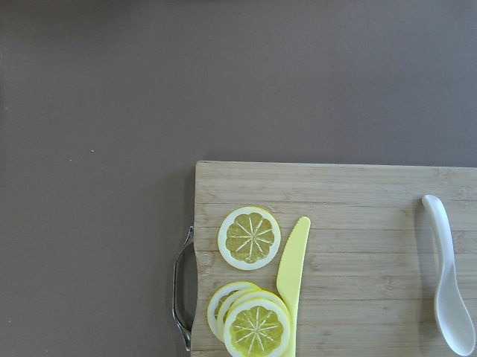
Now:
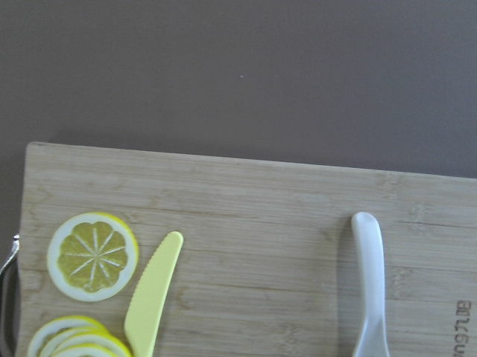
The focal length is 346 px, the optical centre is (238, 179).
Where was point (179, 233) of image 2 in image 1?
[307, 218]
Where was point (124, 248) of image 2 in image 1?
[271, 230]
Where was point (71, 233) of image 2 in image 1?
[234, 222]
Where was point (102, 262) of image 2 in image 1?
[257, 241]
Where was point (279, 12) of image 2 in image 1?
[353, 64]
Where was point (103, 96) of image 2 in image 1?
[239, 127]
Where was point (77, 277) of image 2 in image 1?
[240, 253]
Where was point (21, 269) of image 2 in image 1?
[198, 251]
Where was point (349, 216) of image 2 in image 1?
[419, 198]
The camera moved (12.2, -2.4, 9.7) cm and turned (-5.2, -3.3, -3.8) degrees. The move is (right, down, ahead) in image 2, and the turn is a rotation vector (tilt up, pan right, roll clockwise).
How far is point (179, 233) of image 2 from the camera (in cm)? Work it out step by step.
Match in image 1: (307, 218)
Lens distortion: small
With the camera's turn undone = (307, 218) rotated by (5.2, 3.3, 3.8) degrees = (326, 192)
Disparity in x = 326 − 179 = 147 px
Pixels from centre = 326 − 238 = 88 px
Depth = (focal length × move right − pixels from centre × move ahead) ÷ disparity = (346 × 12.2 − 88 × 9.7) ÷ 147 = (4221.2 − 853.6) ÷ 147 = 3367.6 ÷ 147 = 22.9 cm
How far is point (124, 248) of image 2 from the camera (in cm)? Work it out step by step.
Match in image 1: (271, 230)
Lens distortion: small
With the camera's turn undone = (271, 230) rotated by (5.2, 3.3, 3.8) degrees = (288, 201)
Disparity in x = 288 − 124 = 164 px
Pixels from centre = 288 − 238 = 50 px
Depth = (focal length × move right − pixels from centre × move ahead) ÷ disparity = (346 × 12.2 − 50 × 9.7) ÷ 164 = (4221.2 − 485) ÷ 164 = 3736.2 ÷ 164 = 22.8 cm
